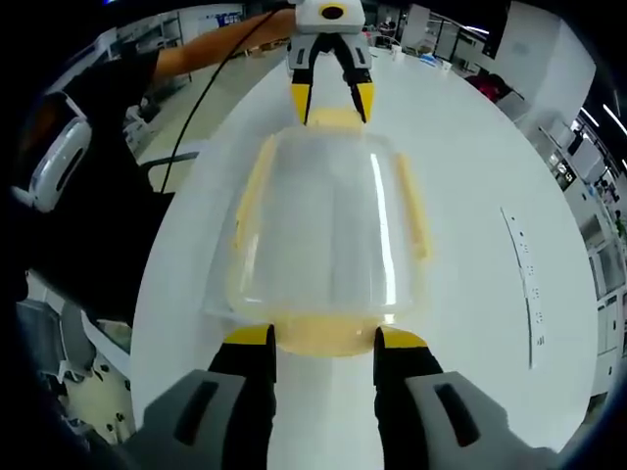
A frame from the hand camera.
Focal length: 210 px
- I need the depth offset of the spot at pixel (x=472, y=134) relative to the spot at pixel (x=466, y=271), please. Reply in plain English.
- 19.6 centimeters behind.
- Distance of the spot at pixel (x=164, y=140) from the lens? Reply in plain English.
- Roughly 165.5 centimeters from the viewpoint.
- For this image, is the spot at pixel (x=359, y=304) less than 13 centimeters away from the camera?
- no
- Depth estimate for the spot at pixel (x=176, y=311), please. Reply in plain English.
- The depth is 18.0 centimeters.
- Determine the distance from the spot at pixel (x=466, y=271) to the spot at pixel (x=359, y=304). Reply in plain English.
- Just about 15.3 centimeters.
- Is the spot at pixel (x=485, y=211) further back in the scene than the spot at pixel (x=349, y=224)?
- yes
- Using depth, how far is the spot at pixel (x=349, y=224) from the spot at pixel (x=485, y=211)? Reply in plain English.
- About 25.1 centimeters apart.
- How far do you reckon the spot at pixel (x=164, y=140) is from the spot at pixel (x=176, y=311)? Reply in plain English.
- Around 256.2 centimeters, point to point.
